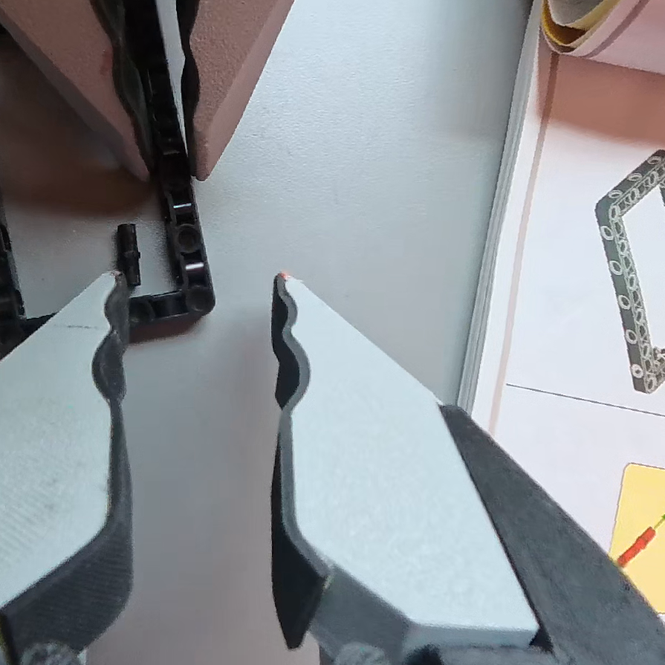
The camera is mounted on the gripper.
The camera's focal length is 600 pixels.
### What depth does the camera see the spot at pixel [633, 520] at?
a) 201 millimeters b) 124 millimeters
a

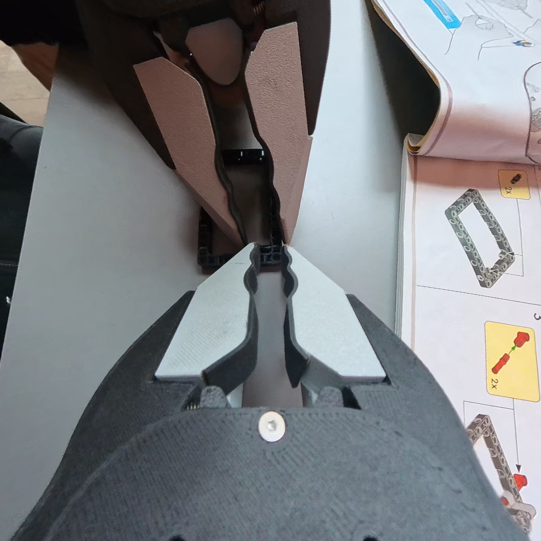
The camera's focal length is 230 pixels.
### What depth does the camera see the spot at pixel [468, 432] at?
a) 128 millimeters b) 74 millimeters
a

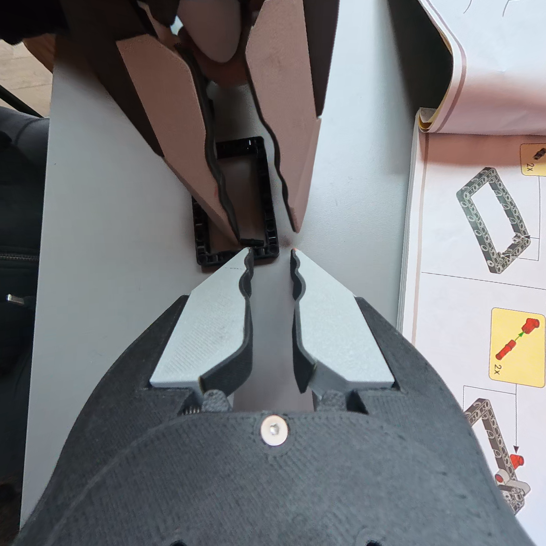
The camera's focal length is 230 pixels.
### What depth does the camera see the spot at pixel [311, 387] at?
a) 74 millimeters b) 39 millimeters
a

